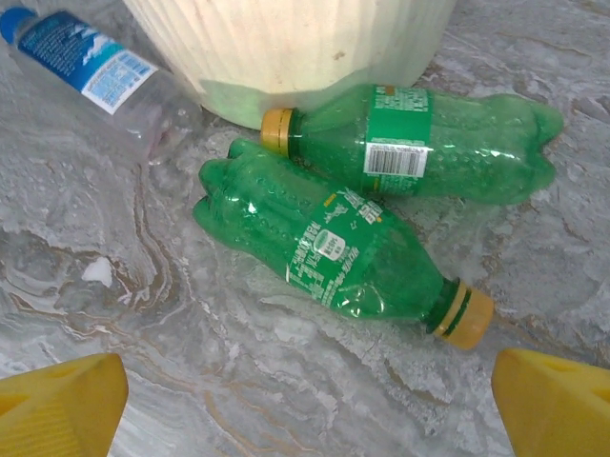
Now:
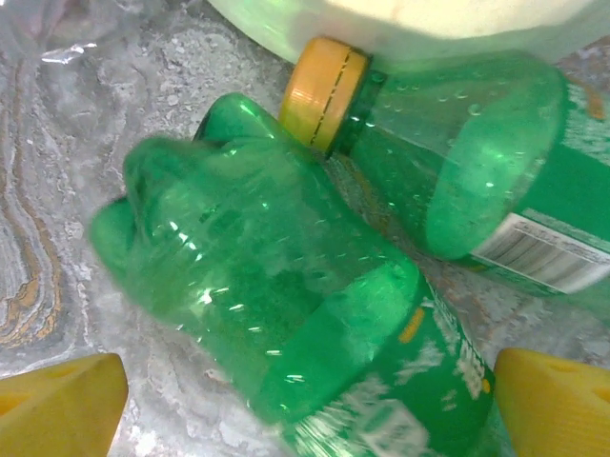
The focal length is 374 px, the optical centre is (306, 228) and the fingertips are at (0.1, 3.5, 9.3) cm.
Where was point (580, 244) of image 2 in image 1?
[404, 146]
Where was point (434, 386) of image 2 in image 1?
[344, 220]
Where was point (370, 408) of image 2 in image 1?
[315, 236]
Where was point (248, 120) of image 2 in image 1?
[244, 146]
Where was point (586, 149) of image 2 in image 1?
[387, 106]
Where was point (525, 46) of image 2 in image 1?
[360, 81]
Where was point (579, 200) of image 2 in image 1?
[392, 127]
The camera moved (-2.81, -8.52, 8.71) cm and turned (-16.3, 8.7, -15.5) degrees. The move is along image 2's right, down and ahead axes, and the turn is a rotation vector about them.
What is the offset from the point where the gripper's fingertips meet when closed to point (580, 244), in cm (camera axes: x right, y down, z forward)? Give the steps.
Same point in image 1: (404, 146)
Lens distortion: small
Corrected for the turn = (404, 146) rotated by (16.3, -8.7, 15.5) degrees = (386, 55)
Shift in x = 386 - 580 = -194 px
Pixels from centre = 386 - 306 = 80 px
Depth = (focal length * move right - pixels from centre * move ahead) / shift = (374 * (-2.81) - 80 * 8.71) / (-194) = (-1050.94 - 696.8) / (-194) = -1747.74 / (-194) = 9.0 cm
Right of the camera = (x - centre x) * depth / focal length = (580 - 306) * 9.0 / 374 = 6.6 cm
Down from the camera = (y - centre y) * depth / focal length = (244 - 228) * 9.0 / 374 = 0.4 cm
Offset = (right, down, depth) - fingertips = (6.6, 0.4, 9.0) - (0.1, 3.5, 9.3) = (6.5, -3.1, -0.3) cm
Would the fingertips close on that exact spot? no
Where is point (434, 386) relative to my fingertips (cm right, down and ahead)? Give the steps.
Same point in image 1: (344, 220)
Lens distortion: small
Corrected for the turn = (344, 220) rotated by (16.3, -8.7, 15.5) degrees = (303, 115)
Shift in y = 115 - 386 = -271 px
Pixels from centre = 115 - 228 = -113 px
Depth = (focal length * move down - pixels from centre * move ahead) / shift = (374 * (-8.52) - (-113) * 8.71) / (-271) = (-3186.48 - (-984.23)) / (-271) = -2202.25 / (-271) = 8.1 cm
Right of the camera = (x - centre x) * depth / focal length = (434 - 306) * 8.1 / 374 = 2.8 cm
Down from the camera = (y - centre y) * depth / focal length = (386 - 228) * 8.1 / 374 = 3.4 cm
Offset = (right, down, depth) - fingertips = (2.8, 3.4, 8.1) - (0.1, 3.5, 9.3) = (2.7, -0.1, -1.2) cm
Would the fingertips close on that exact spot? maybe
